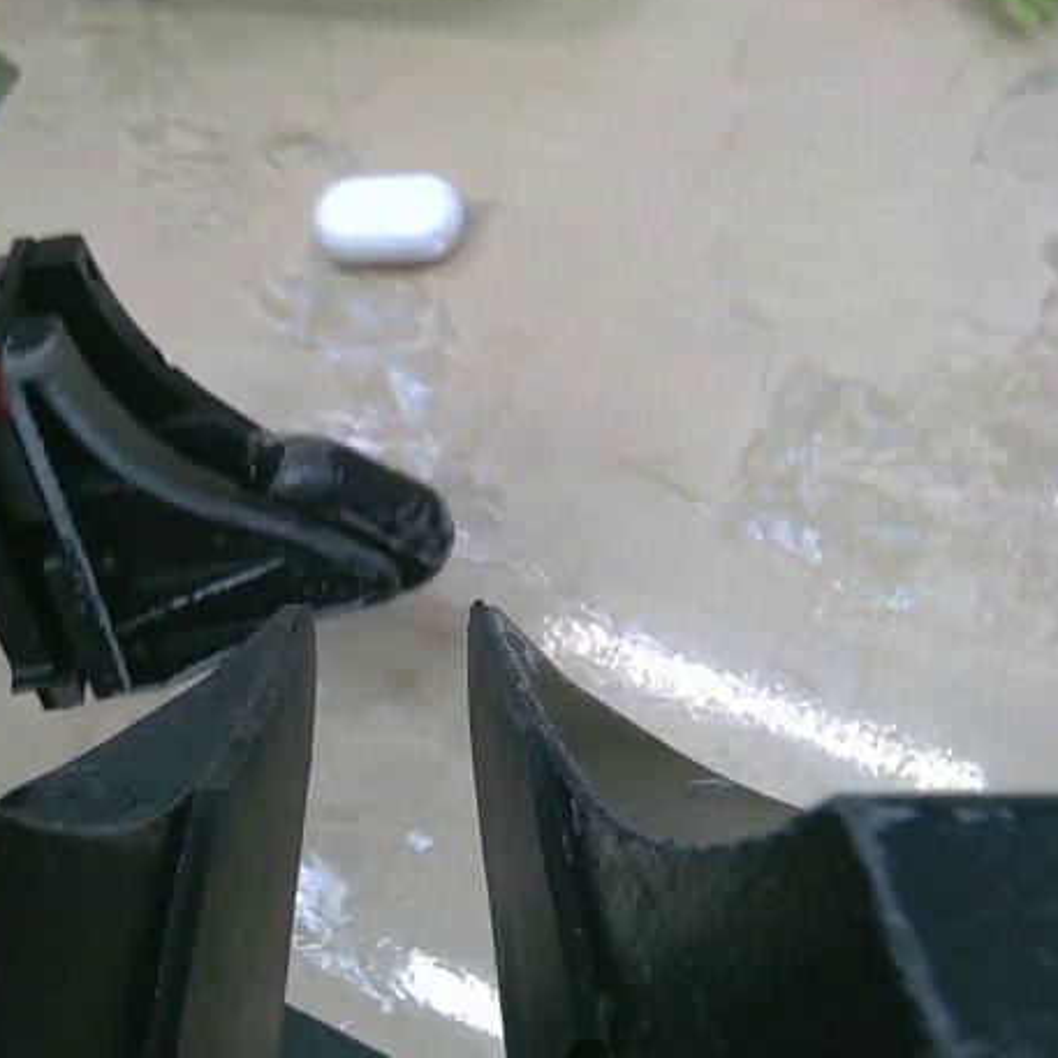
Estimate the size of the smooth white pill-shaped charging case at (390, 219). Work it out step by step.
Actual size ≈ 6.6 cm
Edge pixels: (316, 219), (464, 219)
Apparent size = 464 − 316 = 148 px
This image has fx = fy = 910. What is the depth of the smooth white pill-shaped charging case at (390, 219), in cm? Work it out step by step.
Distance from the camera = focal length × actual size ÷ apparent size = 910 × 6.6 ÷ 148 = 40.6 cm
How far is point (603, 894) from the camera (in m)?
0.053
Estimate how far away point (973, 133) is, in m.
0.376
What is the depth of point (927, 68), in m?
0.389
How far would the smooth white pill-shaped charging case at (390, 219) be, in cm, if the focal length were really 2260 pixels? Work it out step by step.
Distance from the camera = focal length × actual size ÷ apparent size = 2260 × 6.6 ÷ 148 = 100.8 cm
